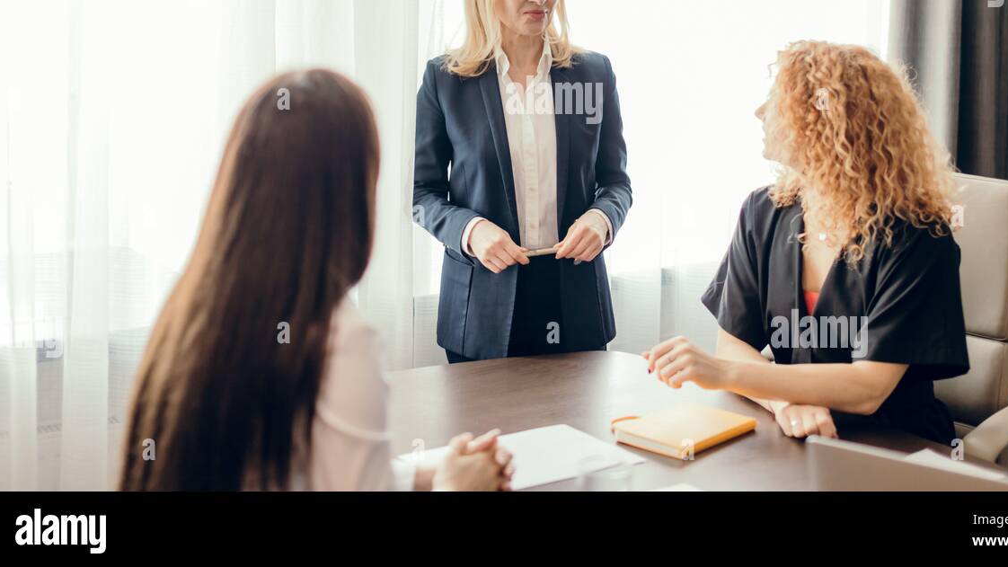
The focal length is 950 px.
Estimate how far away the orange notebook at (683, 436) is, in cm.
158.6
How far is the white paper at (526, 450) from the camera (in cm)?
148.9
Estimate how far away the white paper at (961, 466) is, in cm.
115.6
